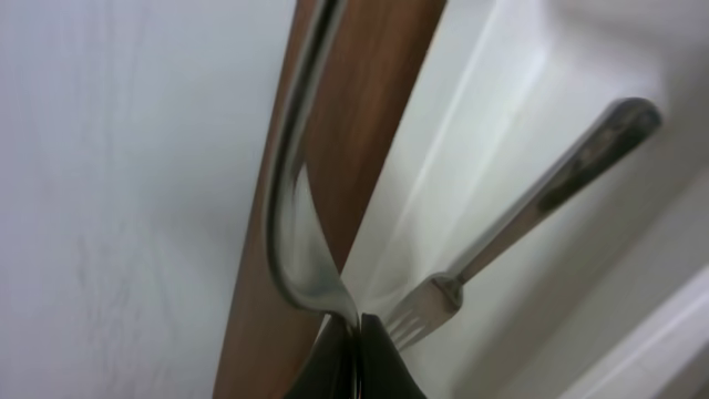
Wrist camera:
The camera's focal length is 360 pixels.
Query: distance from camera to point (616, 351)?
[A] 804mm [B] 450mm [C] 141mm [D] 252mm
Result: C
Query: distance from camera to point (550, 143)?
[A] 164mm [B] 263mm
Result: A
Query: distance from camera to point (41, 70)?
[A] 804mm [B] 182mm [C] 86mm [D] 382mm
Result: B
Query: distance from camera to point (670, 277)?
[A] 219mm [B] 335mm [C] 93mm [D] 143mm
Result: D
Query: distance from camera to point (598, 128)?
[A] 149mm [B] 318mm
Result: A
